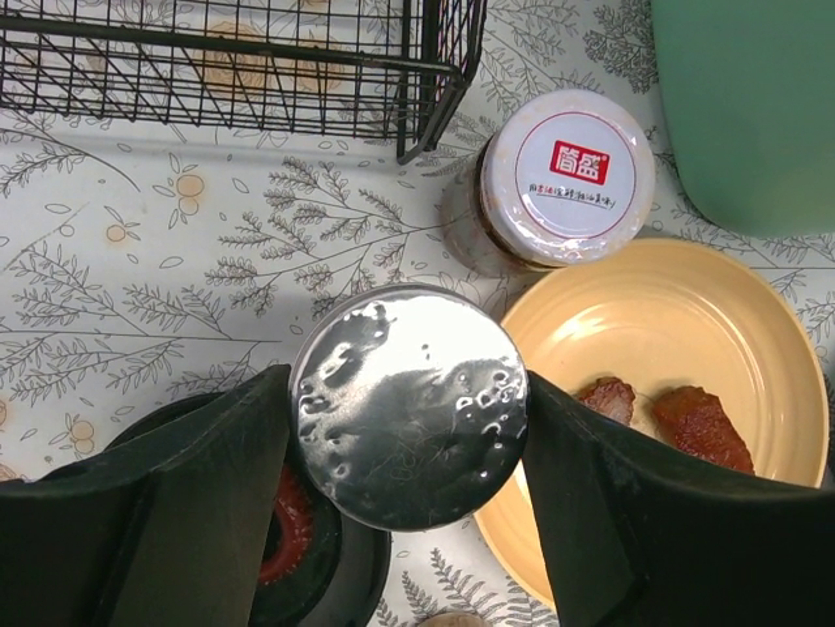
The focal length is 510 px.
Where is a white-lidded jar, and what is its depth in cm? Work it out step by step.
Location: (557, 190)
Opposite edges: (494, 136), (611, 253)
Size in the image = sqrt((611 - 494)^2 + (253 - 136)^2) = 165 px
Real size ≈ 5.8 cm
Depth = focal length * real size / size in the image = 510 * 5.8 / 165 = 17.9 cm
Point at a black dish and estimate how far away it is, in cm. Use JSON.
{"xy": [334, 587], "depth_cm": 25.2}
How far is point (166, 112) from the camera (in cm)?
24.5
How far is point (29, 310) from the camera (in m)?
0.243
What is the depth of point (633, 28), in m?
0.278
